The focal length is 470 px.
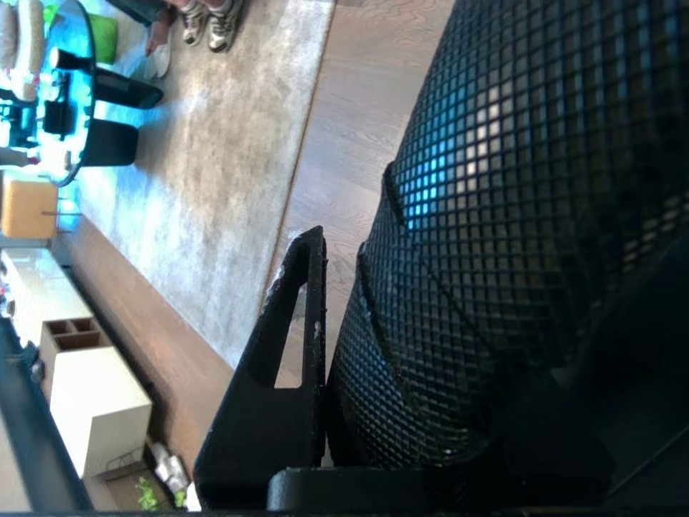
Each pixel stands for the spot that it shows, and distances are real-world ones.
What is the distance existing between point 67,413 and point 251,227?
5.019 feet

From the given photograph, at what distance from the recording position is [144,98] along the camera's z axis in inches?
98.50

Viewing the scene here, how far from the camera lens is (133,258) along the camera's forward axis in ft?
9.220

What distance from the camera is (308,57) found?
67.20 inches

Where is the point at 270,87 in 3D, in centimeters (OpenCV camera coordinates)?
(-30.3, -69.3, 186.2)

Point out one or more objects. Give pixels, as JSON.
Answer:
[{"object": "mesh-textured handle", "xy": [504, 252]}]

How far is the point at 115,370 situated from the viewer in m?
2.499

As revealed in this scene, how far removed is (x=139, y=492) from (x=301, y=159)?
1.916 meters

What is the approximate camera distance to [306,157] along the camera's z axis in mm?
1733

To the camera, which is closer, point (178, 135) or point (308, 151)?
point (308, 151)

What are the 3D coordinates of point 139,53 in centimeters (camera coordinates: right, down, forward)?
(-120.8, -120.8, 267.1)

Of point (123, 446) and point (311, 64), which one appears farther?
point (123, 446)

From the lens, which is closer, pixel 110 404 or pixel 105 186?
pixel 110 404

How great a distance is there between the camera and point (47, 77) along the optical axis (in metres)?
2.227

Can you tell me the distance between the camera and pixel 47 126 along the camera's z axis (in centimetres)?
226.9

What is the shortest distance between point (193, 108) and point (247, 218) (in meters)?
0.732

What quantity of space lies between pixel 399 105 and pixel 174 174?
146.7cm

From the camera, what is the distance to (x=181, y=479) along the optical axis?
2310mm
